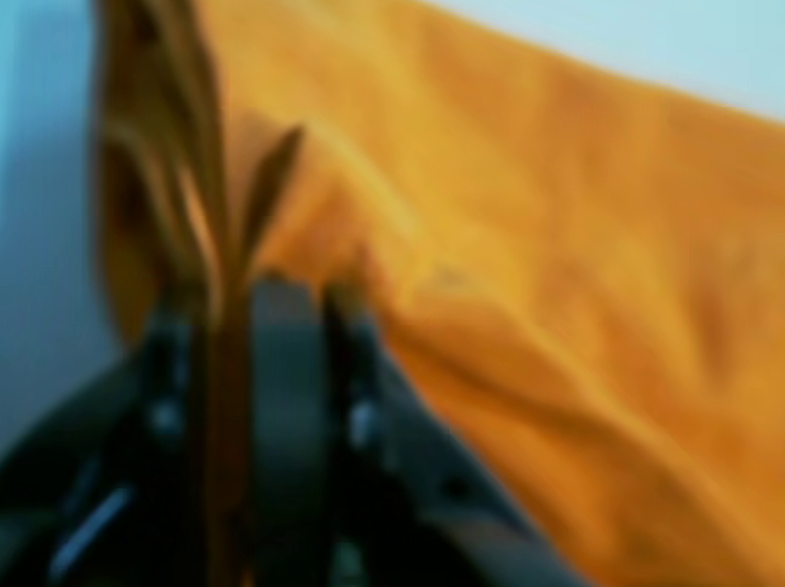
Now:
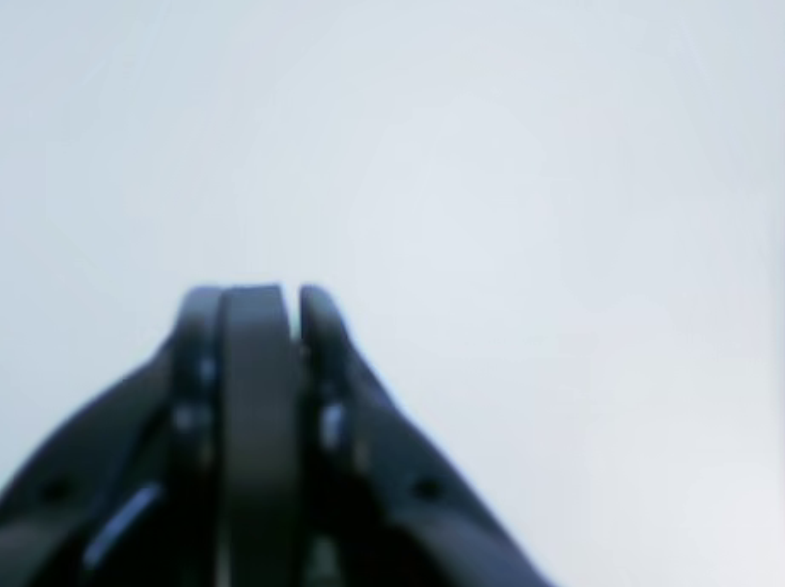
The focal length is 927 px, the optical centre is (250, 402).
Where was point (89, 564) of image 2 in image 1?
on the gripper
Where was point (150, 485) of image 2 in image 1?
on the gripper
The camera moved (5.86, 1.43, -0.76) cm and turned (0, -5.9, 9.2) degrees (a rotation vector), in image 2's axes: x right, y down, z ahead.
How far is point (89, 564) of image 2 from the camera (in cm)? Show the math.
Match in image 1: it moves with the camera, so can't triangulate
Estimated depth: about 8.0 cm
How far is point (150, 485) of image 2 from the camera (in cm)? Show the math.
Match in image 1: it moves with the camera, so can't triangulate
Estimated depth: about 8.8 cm
